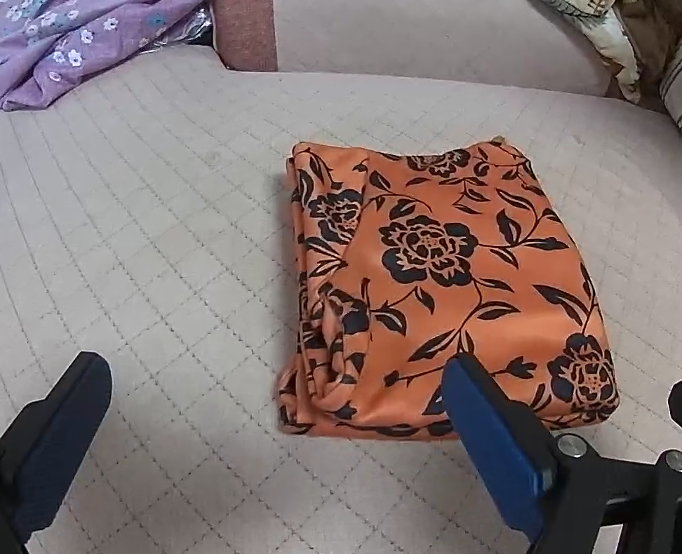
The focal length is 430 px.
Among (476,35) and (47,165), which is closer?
(47,165)

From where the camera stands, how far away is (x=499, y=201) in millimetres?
346

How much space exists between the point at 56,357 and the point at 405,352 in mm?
251

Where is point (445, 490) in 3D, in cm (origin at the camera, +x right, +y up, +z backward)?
(7.3, -14.0, -25.2)

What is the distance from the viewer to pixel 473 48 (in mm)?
638

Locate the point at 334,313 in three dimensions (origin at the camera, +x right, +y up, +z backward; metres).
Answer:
(-0.004, -0.021, -0.255)

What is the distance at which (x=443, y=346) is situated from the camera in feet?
0.830

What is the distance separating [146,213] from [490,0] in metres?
0.644

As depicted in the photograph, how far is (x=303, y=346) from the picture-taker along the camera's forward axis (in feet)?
0.868

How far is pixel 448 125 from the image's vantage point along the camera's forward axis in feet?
1.768

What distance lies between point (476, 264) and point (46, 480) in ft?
0.933

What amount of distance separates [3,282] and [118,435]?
0.635 feet

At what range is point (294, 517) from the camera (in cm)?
23.2

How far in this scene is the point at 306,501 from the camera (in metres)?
0.239

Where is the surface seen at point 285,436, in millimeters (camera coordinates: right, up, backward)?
(-33, -104, -263)

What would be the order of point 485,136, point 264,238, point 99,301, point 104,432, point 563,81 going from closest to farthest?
point 104,432 → point 99,301 → point 264,238 → point 485,136 → point 563,81

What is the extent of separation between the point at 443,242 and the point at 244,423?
0.187 metres

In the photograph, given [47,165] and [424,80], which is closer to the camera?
[47,165]

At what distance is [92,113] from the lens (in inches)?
18.69

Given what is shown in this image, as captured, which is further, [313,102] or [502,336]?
[313,102]

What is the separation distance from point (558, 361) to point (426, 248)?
124 mm

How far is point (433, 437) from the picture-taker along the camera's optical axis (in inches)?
10.36

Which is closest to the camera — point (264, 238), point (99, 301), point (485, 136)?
point (99, 301)
